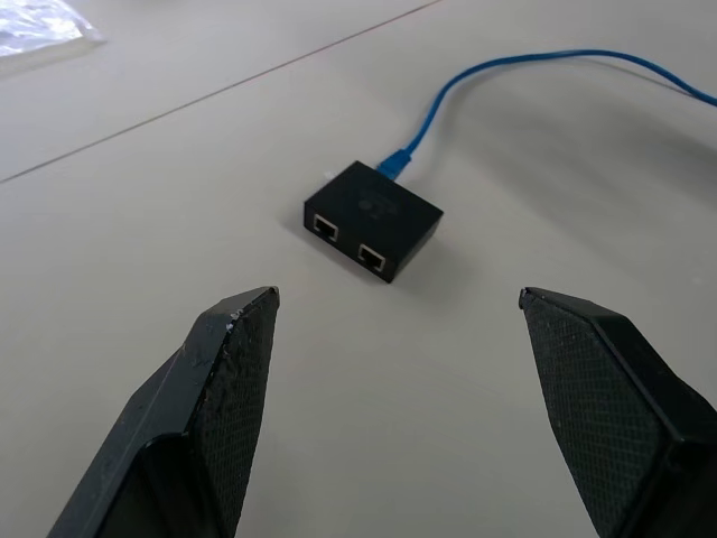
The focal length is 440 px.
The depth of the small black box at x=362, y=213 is 8.1 in.
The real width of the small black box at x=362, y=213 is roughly 2.2 in.
